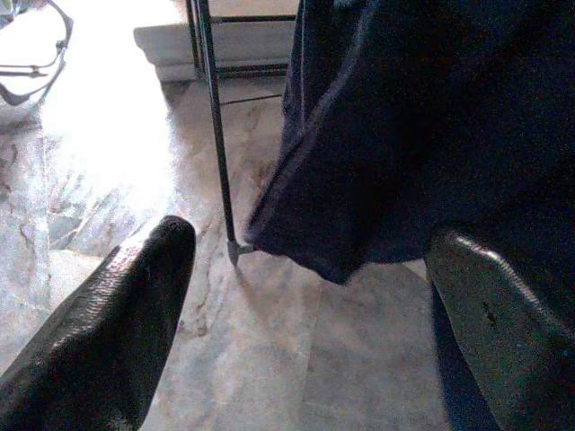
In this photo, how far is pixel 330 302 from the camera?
0.796 m

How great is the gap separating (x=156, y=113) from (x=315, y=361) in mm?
903

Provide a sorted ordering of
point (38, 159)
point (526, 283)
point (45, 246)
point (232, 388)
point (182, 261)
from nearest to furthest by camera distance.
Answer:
point (526, 283)
point (182, 261)
point (232, 388)
point (45, 246)
point (38, 159)

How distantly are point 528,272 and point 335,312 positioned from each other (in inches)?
29.30

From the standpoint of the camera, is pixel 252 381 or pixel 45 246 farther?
pixel 45 246

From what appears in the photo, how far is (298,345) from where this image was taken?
73.2 cm

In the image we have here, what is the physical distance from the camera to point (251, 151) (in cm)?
108.2

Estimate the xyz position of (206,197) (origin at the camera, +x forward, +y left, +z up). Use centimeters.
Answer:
(95.4, 22.2, 4.7)

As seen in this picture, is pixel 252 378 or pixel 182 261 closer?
pixel 182 261

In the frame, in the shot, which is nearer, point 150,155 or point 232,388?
point 232,388

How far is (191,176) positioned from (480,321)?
3.221 feet

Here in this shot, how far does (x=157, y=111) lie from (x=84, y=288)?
48.46 inches

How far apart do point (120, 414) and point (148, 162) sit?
1047 millimetres

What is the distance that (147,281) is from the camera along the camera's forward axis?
0.069 metres

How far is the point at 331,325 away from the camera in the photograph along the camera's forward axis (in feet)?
2.504

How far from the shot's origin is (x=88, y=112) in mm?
1150

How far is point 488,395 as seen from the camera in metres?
0.074

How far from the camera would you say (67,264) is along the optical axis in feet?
2.647

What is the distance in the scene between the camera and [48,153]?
102.0 cm

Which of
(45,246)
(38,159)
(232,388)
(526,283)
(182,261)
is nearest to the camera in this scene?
(526,283)

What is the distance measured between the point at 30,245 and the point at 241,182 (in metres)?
0.515

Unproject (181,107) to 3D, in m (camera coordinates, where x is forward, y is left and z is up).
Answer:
(1.198, 0.362, 0.355)

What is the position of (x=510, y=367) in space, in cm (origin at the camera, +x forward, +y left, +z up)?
(6.7, -4.0, -2.8)
